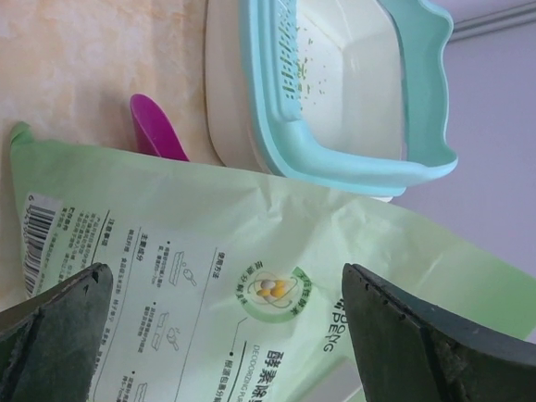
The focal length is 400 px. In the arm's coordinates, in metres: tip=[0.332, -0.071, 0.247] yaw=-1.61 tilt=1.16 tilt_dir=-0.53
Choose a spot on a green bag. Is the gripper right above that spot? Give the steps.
Green bag: pixel (216, 269)
Where the gripper would land: (39, 263)
Error right in the image ≈ 0.073 m
Error up in the image ≈ -0.002 m
Image right, in the arm's axes = (cos(yaw), sin(yaw)) = (cos(-1.61), sin(-1.61)) = (-0.039, -0.999)
Image up, in the arm's axes = (-sin(yaw), cos(yaw)) = (0.999, -0.039)
Move = error right * image right + error up * image up = 0.073 * (-0.039, -0.999) + (-0.002) * (0.999, -0.039) = (-0.005, -0.073) m
Goal = tip + move = (0.332, -0.071) + (-0.005, -0.073) = (0.327, -0.144) m
Length of the move = sqrt((-0.005)^2 + (-0.073)^2) = 0.073 m
Lined up (within 0.02 m)? 0.073 >= 0.02, so no
